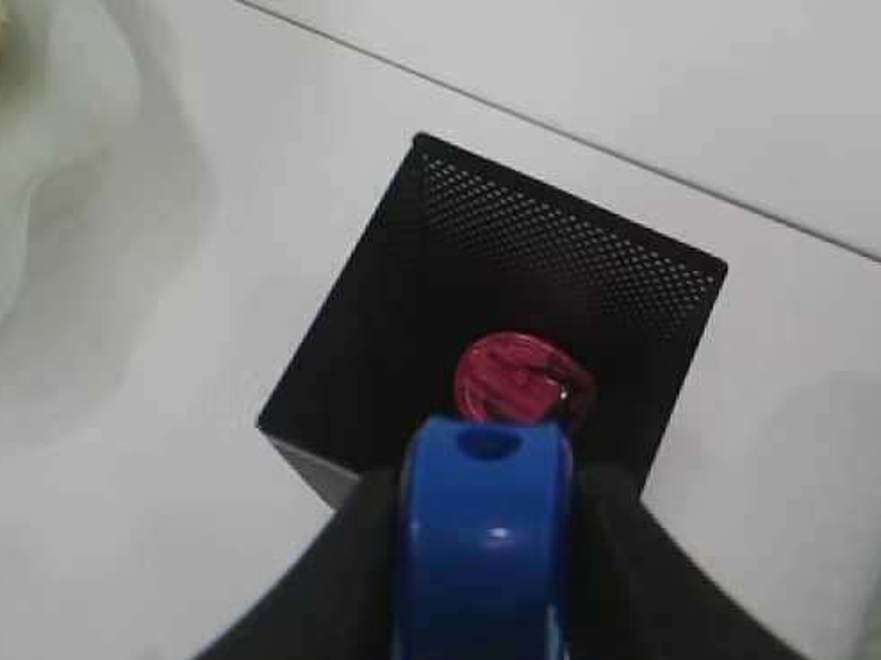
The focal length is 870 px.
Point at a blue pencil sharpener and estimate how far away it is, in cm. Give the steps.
Position in the image: (482, 582)
Edge pixels: (395, 591), (562, 599)
Apparent size = sqrt((562 - 395)^2 + (599 - 591)^2) = 167 px
Physical size: about 1.9 cm
Distance = focal length * physical size / apparent size = 870 * 1.9 / 167 = 9.9 cm
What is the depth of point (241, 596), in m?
0.256
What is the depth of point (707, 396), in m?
0.284
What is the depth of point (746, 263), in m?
0.301
